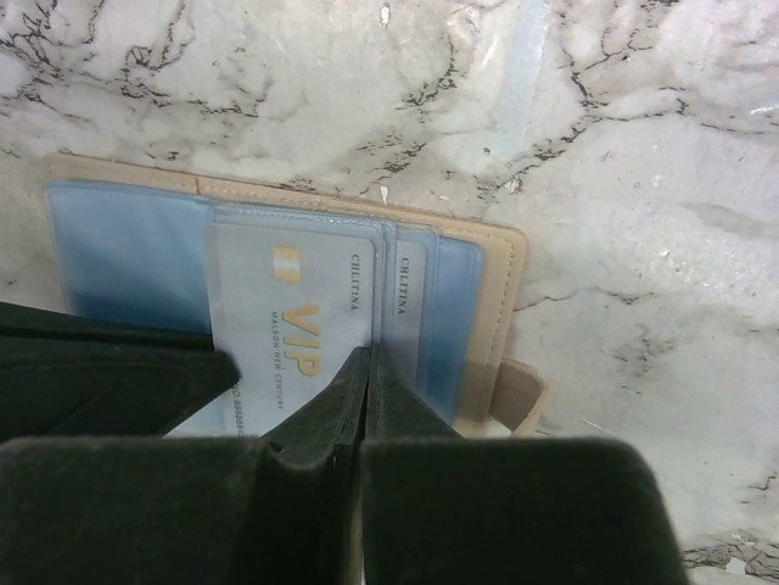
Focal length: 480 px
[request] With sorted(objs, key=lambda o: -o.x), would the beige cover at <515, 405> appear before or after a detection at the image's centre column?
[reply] Before.
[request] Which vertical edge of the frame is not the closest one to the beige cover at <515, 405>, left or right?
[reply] Left.
